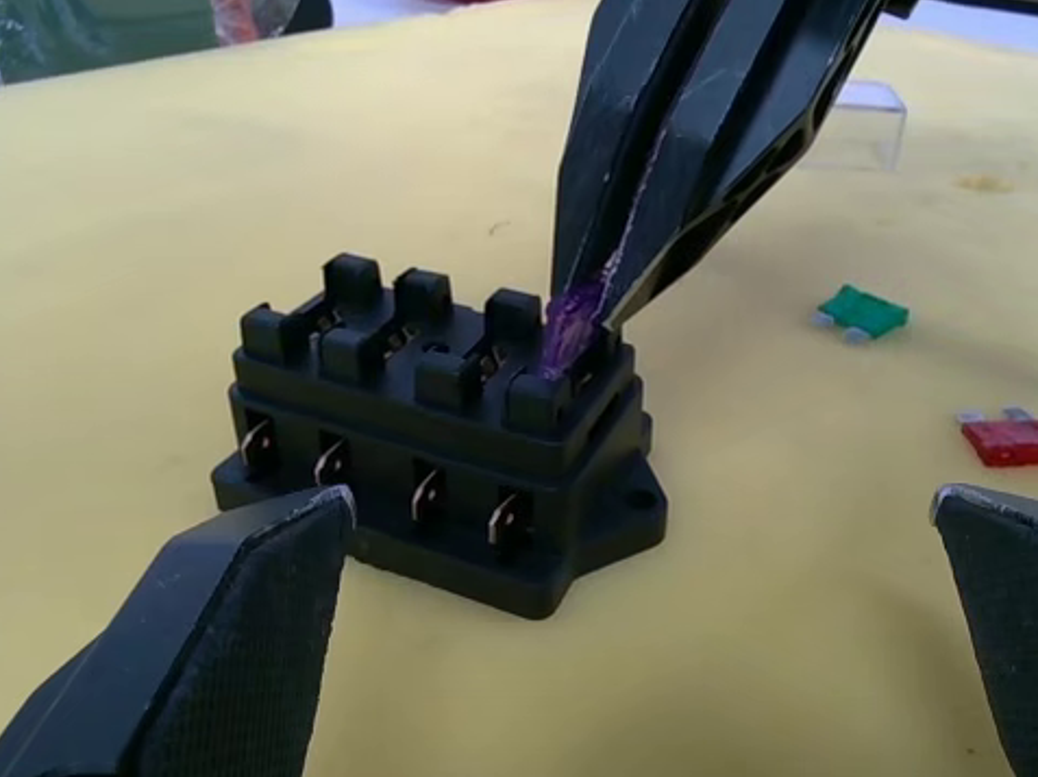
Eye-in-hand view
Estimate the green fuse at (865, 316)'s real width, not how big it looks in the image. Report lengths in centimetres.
Probably around 1.8 cm.

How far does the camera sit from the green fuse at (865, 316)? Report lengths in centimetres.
I'd say 21.2 cm.

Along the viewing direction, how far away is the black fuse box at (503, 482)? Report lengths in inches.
The depth is 5.2 in.

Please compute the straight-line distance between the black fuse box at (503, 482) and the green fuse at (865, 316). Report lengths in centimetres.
Approximately 12.2 cm.

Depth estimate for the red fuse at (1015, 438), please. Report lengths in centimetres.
Around 16.9 cm.

